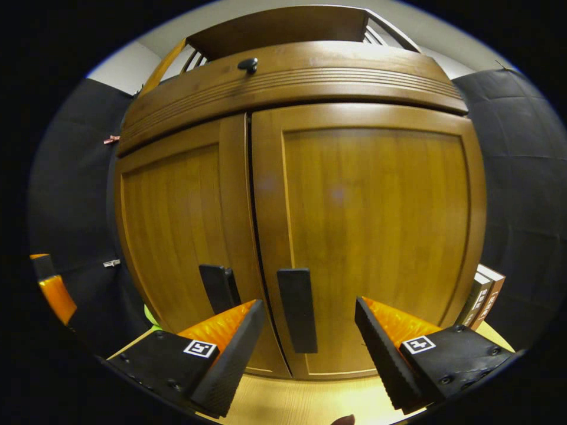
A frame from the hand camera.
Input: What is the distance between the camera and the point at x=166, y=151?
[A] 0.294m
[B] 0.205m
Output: B
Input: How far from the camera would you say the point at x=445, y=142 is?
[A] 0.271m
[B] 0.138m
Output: B
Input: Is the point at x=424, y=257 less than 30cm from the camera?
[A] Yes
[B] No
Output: A
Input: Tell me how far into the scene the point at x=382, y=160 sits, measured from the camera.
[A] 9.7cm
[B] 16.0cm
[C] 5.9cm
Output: B
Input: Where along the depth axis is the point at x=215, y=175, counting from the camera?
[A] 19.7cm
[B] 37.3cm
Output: A
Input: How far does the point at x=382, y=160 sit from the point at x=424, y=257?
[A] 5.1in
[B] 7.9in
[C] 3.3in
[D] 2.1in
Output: A
